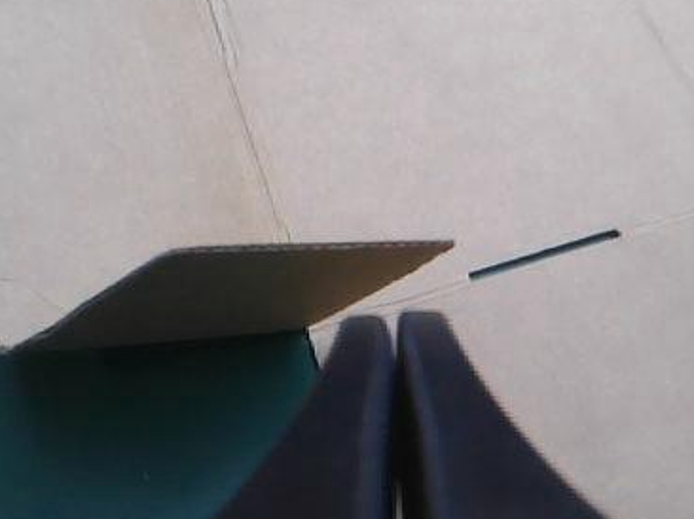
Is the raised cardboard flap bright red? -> No, it's brown.
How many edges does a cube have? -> Twelve edges
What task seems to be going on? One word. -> Unboxing
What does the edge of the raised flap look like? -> It has a ridged, corrugated edge.
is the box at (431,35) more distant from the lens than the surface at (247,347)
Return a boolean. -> True
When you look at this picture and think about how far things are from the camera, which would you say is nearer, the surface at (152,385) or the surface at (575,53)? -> Going with the surface at (152,385).
